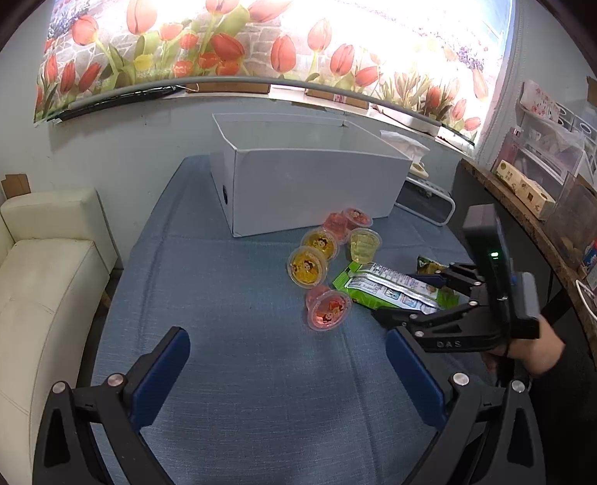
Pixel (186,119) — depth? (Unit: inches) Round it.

20 inches

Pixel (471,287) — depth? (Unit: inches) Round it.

8 inches

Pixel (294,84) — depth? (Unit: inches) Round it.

19 inches

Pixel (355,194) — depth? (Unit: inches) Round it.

14 inches

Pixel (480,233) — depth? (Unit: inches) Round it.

5 inches

